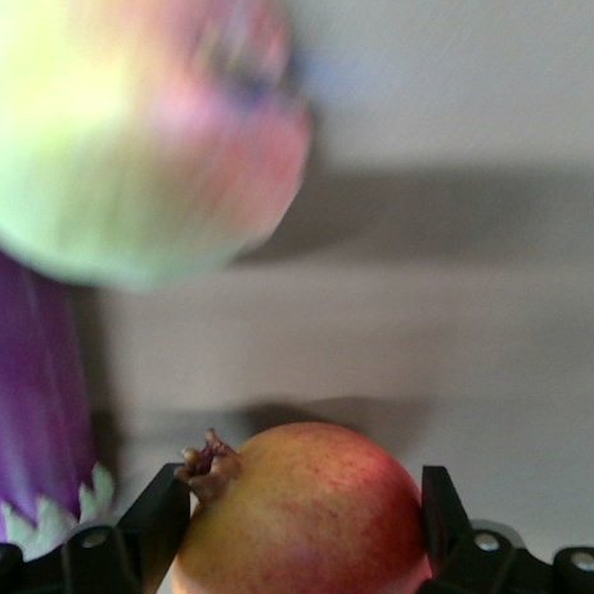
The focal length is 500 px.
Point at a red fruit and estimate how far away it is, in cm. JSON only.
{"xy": [305, 523], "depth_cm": 12.8}
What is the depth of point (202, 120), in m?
0.087
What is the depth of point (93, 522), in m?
0.172
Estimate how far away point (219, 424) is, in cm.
18.7
